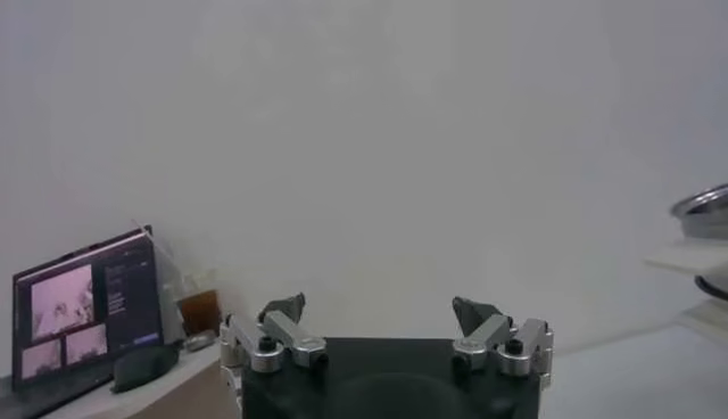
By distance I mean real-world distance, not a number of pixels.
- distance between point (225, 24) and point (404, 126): 42.8 cm
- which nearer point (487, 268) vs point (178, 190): point (487, 268)
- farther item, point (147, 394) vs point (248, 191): point (248, 191)
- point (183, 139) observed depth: 79.2 cm
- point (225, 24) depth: 76.1 cm
